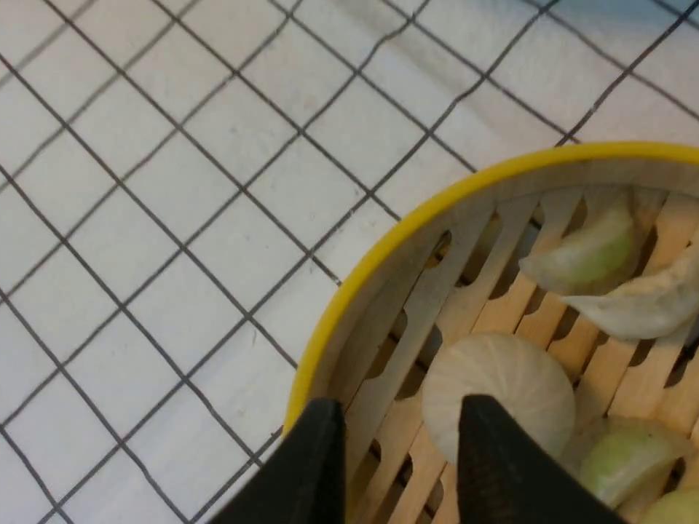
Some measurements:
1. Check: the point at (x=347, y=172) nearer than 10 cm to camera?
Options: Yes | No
No
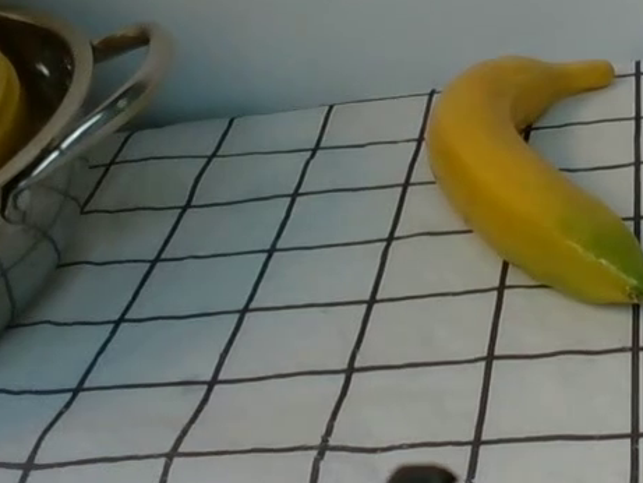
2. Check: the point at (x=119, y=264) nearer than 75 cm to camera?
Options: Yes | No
Yes
